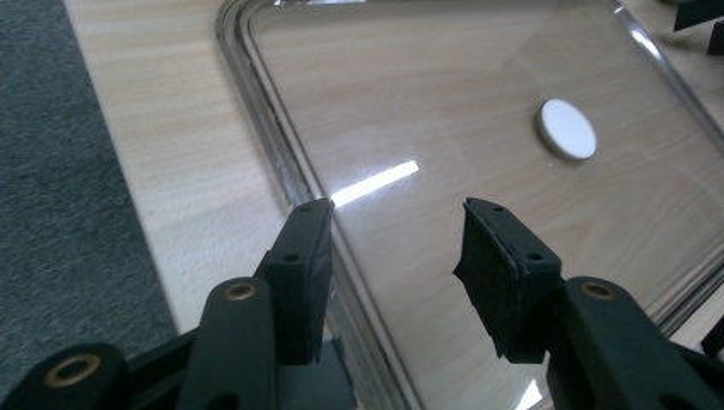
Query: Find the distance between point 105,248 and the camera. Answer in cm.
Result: about 65.5 cm
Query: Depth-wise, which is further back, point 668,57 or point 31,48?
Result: point 31,48
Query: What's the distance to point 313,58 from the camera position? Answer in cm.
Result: about 15.2 cm
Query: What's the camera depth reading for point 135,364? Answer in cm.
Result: about 6.0 cm
